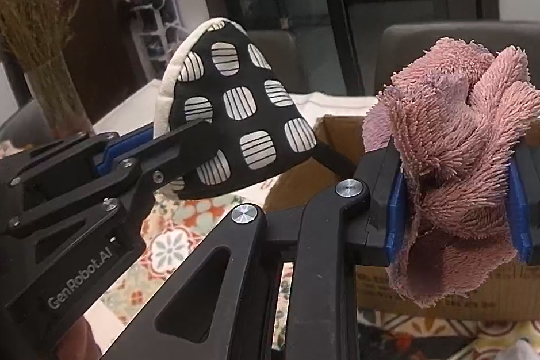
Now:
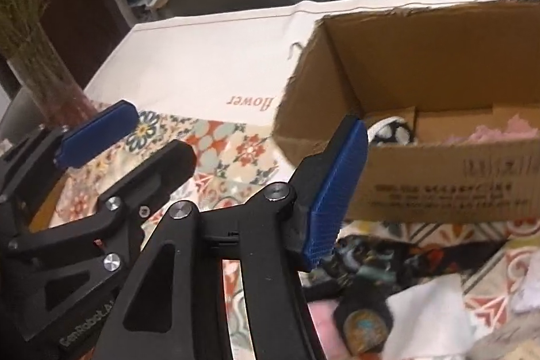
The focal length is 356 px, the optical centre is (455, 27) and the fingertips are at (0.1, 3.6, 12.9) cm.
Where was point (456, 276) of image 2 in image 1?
out of view
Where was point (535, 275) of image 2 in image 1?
out of view
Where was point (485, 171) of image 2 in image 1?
[461, 272]
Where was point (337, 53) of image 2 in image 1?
[335, 153]
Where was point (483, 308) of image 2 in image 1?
out of view
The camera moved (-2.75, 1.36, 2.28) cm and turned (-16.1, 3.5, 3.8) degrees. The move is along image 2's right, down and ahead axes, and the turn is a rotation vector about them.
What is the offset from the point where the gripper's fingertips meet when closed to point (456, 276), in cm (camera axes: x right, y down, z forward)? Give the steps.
Same point in image 1: out of view, so can't triangulate
Depth by eye ~ 25.4 cm
Right of the camera ~ 0.0 cm
Down from the camera ~ 21.7 cm
From the fingertips = (right, down, depth) - fingertips = (0.0, 21.7, 25.4) - (0.1, 3.6, 12.9) = (-0.1, 18.1, 12.5) cm
Would closing now pinch that exact spot? no
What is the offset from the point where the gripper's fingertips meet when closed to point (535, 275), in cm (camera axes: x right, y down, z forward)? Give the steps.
Same point in image 1: out of view, so can't triangulate
Depth by eye ~ 23.9 cm
Right of the camera ~ 6.6 cm
Down from the camera ~ 20.7 cm
From the fingertips = (right, down, depth) - fingertips = (6.6, 20.7, 23.9) - (0.1, 3.6, 12.9) = (6.5, 17.1, 11.0) cm
Would closing now pinch that exact spot? no
